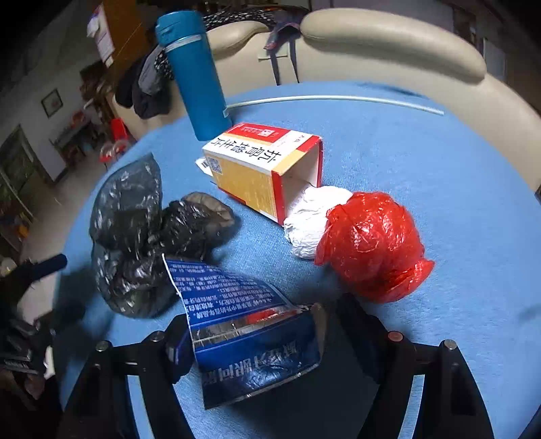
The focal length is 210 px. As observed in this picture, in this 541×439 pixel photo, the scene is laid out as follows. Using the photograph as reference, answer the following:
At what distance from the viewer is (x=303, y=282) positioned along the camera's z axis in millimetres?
157

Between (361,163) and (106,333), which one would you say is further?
(361,163)

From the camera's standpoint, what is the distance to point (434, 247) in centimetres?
15.4

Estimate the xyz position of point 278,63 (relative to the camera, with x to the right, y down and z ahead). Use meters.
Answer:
(0.014, -0.545, 0.480)

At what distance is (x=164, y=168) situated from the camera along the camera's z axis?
0.978ft

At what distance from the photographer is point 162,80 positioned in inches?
23.64

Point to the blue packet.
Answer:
(250,334)

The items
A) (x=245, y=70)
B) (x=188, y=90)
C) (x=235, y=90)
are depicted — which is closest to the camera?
(x=188, y=90)

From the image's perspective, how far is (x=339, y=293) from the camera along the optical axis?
14.7 cm

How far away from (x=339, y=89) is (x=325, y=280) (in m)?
0.539

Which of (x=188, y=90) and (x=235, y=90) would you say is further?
(x=235, y=90)

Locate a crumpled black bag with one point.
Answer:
[142, 236]

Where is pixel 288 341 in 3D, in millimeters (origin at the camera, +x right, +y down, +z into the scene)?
(7, 48, 88)

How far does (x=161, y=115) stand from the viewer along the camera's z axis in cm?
92.6

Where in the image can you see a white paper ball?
(313, 220)

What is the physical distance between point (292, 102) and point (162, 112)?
0.870 m

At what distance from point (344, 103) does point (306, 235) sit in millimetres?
403

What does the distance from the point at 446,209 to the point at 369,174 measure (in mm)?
105

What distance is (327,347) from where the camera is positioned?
125 mm

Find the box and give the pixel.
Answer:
(264, 169)

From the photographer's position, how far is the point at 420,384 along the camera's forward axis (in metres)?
0.090

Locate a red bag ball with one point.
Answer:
(372, 250)
